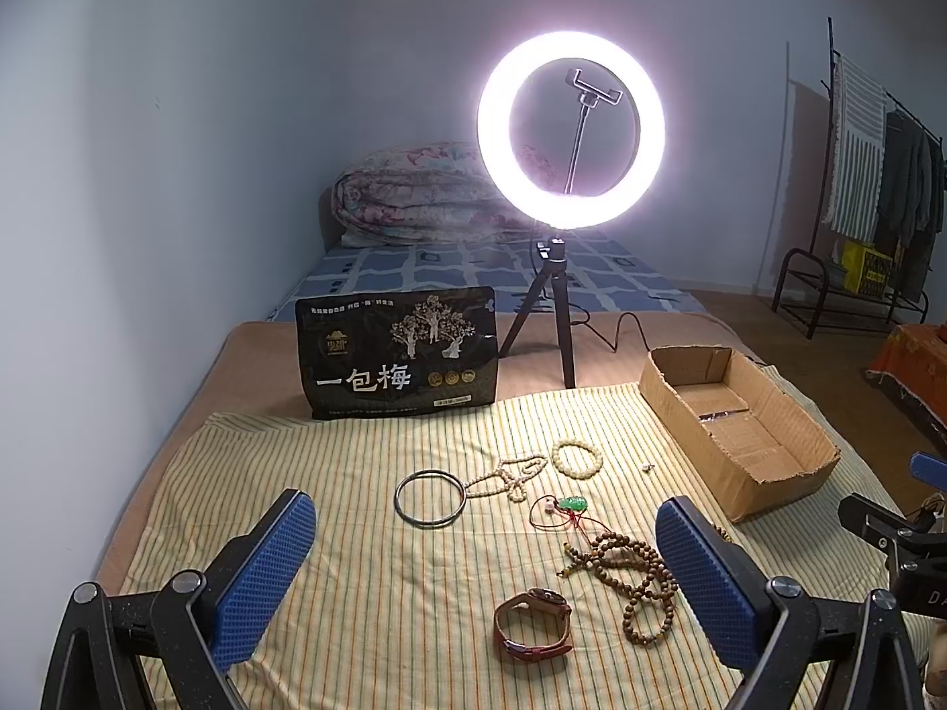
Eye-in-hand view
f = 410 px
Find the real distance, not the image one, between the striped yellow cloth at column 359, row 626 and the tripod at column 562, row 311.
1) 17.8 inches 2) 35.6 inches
1)

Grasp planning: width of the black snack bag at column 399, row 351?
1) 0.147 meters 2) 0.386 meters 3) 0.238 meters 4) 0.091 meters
1)

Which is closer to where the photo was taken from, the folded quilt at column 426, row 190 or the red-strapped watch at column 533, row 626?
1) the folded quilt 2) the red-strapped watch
2)

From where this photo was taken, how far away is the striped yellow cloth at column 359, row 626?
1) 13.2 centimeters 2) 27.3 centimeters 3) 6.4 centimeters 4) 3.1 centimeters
2)

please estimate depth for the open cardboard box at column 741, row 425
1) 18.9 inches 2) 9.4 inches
1)

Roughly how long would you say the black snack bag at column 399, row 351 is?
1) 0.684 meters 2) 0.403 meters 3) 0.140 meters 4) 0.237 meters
4)

